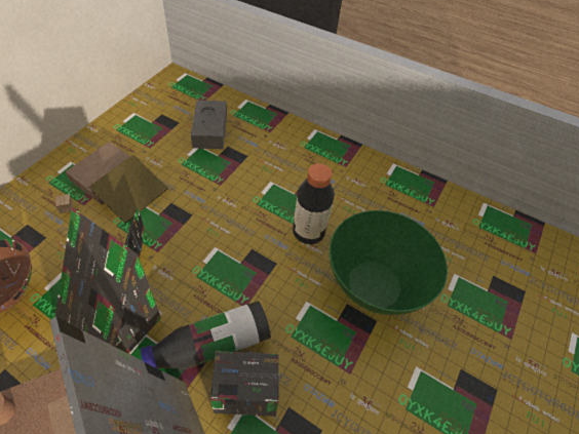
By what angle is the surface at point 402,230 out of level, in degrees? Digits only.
70
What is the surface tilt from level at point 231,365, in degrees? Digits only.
0
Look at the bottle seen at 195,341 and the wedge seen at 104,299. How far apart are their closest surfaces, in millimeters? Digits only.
18
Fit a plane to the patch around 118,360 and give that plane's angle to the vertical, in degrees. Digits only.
14
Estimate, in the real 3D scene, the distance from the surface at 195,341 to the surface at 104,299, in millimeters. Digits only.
113
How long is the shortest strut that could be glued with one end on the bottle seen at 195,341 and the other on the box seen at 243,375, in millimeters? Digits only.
5
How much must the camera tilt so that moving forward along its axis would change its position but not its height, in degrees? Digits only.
54
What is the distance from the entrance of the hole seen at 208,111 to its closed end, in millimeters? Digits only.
7
